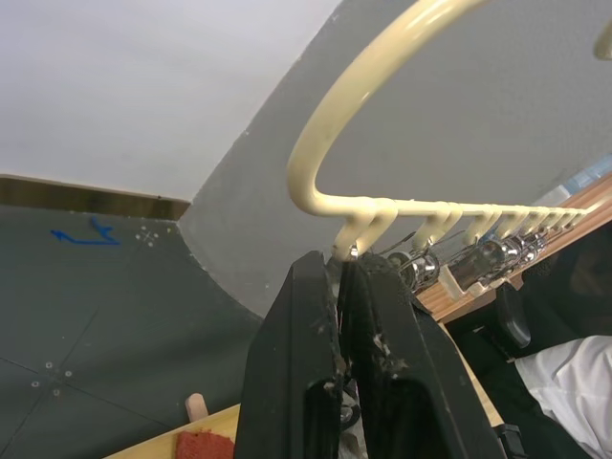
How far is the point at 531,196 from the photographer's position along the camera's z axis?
0.639 meters

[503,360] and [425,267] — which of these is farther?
[503,360]

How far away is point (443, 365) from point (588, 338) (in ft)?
3.564

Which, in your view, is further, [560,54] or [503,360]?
[503,360]

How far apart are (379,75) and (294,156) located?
0.021 m

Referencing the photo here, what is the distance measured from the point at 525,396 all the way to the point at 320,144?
1093 mm

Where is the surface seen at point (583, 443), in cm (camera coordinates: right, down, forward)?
(66.2, 51.6, 87.2)

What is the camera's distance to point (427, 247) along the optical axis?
0.367 feet

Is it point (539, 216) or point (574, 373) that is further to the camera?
point (574, 373)

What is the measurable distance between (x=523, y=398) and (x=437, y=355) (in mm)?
1070

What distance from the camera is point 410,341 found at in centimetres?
6.3

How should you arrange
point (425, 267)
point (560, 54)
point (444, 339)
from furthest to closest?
point (560, 54) → point (425, 267) → point (444, 339)

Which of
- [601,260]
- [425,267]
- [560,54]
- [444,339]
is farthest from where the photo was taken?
[601,260]

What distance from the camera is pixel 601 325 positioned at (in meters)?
0.891

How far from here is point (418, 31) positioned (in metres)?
0.060

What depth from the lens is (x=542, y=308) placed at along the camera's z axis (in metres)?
0.913

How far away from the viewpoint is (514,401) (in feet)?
2.993

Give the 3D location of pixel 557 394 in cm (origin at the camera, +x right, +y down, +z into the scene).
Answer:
(61.6, 41.0, 89.4)

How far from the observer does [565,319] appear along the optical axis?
2.973ft

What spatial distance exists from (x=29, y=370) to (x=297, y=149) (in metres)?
0.945

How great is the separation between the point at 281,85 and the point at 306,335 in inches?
38.21

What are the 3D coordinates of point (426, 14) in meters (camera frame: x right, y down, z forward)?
(0.020, -0.034, 0.060)

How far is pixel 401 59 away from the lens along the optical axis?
0.205 feet
